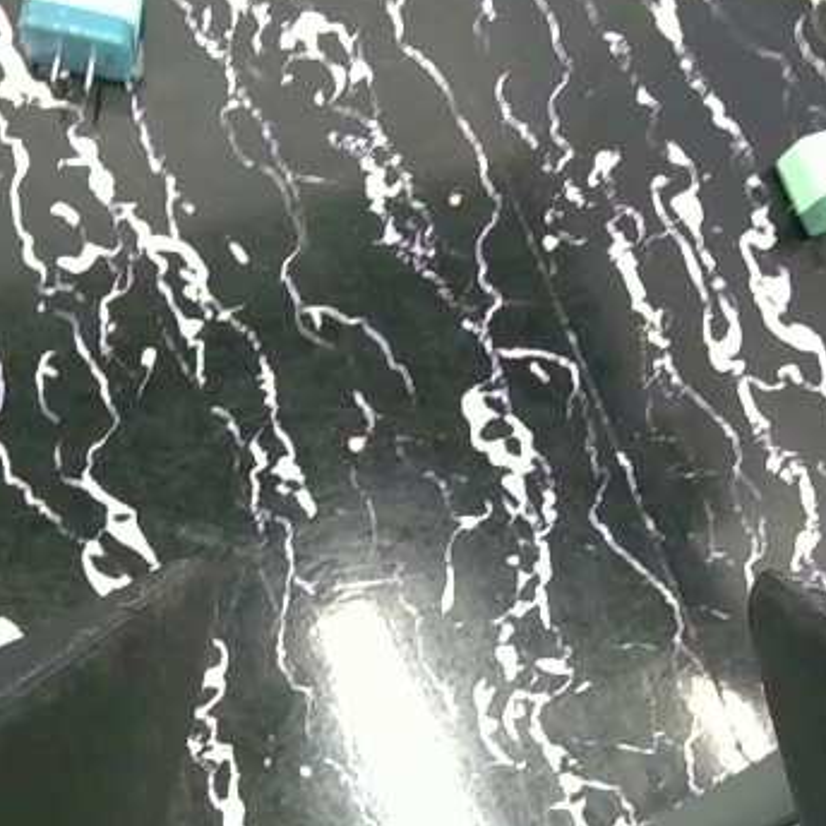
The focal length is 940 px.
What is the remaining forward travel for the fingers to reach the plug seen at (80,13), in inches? 11.5 inches
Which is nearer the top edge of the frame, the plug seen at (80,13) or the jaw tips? the plug seen at (80,13)
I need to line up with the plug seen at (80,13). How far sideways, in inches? 6.5 inches left
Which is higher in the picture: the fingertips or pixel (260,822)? the fingertips
